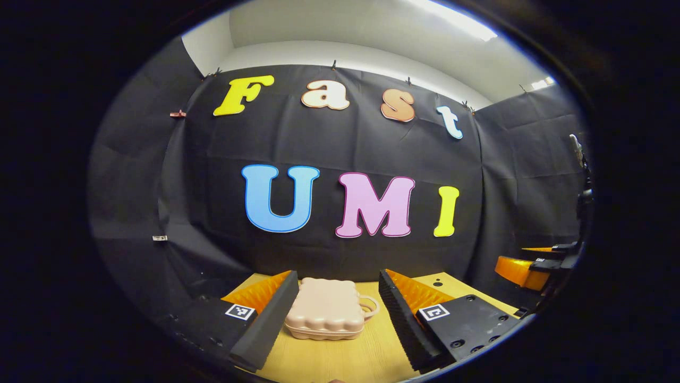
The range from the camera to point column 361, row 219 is 746 millimeters.
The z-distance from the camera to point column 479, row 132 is 879 millimeters.
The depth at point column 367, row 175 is 757 millimeters.
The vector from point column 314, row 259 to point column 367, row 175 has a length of 495 millimeters.
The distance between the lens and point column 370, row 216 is 744 millimeters.
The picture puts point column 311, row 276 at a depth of 728 millimeters.
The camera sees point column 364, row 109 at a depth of 766 millimeters.
